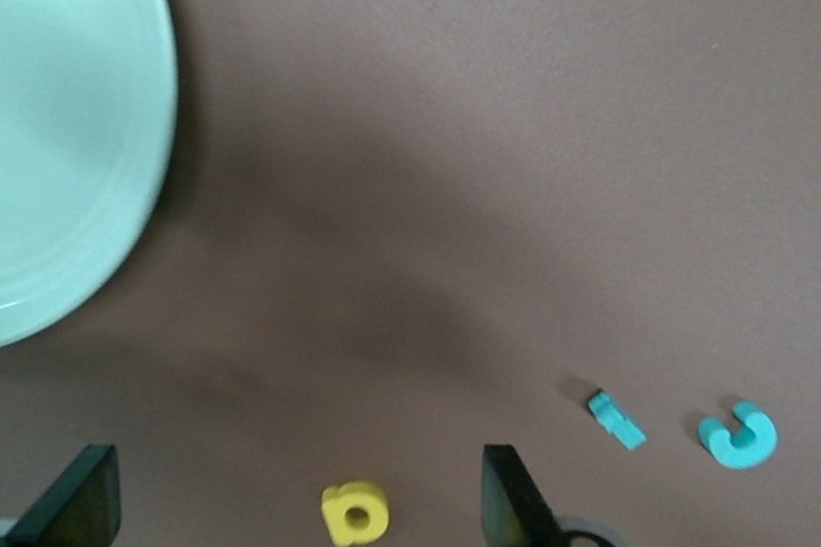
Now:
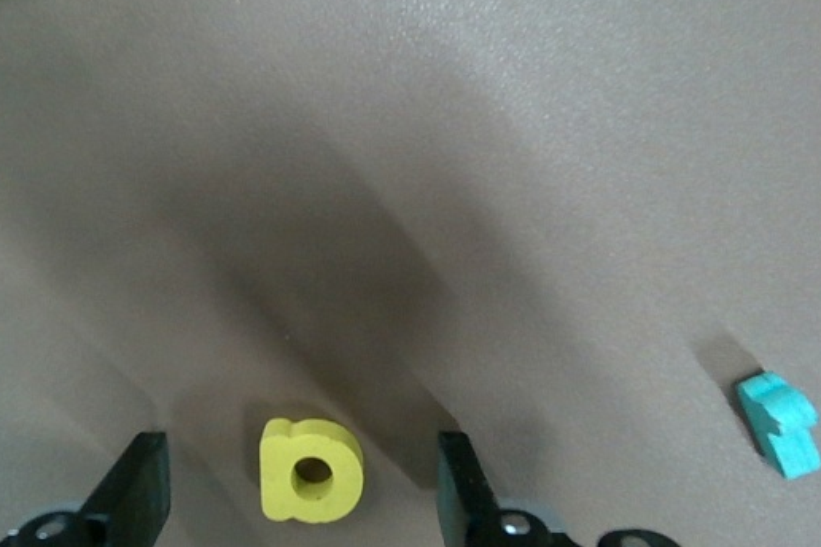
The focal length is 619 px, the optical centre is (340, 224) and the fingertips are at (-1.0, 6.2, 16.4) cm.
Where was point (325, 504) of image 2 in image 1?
[367, 532]
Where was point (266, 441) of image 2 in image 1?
[325, 502]
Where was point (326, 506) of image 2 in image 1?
[368, 533]
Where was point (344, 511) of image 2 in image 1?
[379, 533]
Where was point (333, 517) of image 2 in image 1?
[372, 539]
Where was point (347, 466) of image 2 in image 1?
[376, 507]
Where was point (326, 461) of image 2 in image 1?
[362, 507]
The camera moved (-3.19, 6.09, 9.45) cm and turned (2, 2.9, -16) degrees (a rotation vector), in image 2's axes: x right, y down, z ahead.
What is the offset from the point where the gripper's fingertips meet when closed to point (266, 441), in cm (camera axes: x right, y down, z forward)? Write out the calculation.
In image 1: (325, 502)
Lens distortion: small
Without the rotation = (325, 502) rotated by (-2, -2.9, 16) degrees = (213, 510)
Disparity in y = 510 - 441 = 69 px
Pixels from centre = 510 - 224 = 286 px
Depth = (focal length · move down - pixels from centre · move ahead) / disparity = (619 · 6.09 - 286 · 9.45) / 69 = (3769.71 - 2702.7) / 69 = 1067.01 / 69 = 15.5 cm
Right of the camera = (x - centre x) · depth / focal length = (266 - 340) · 15.5 / 619 = -1.9 cm
Down from the camera = (y - centre y) · depth / focal length = (441 - 224) · 15.5 / 619 = 5.4 cm
Offset = (right, down, depth) - fingertips = (-1.9, 5.4, 15.5) - (-1.0, 6.2, 16.4) = (-0.9, -0.8, -0.9) cm
Between the fingers? yes
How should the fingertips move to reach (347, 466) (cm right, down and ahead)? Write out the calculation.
In image 1: (376, 507)
Lens distortion: small
Without the rotation = (376, 507) rotated by (-2, -2.9, 16) degrees = (262, 528)
Disparity in x = 262 - 347 = -85 px
Pixels from centre = 262 - 340 = -78 px
Depth = (focal length · move right - pixels from centre · move ahead) / disparity = (619 · (-3.19) - (-78) · 9.45) / (-85) = (-1974.61 - (-737.1)) / (-85) = -1237.51 / (-85) = 14.6 cm
Right of the camera = (x - centre x) · depth / focal length = (347 - 340) · 14.6 / 619 = 0.2 cm
Down from the camera = (y - centre y) · depth / focal length = (466 - 224) · 14.6 / 619 = 5.7 cm
Offset = (right, down, depth) - fingertips = (0.2, 5.7, 14.6) - (-1.0, 6.2, 16.4) = (1.2, -0.5, -1.8) cm
Between the fingers? yes
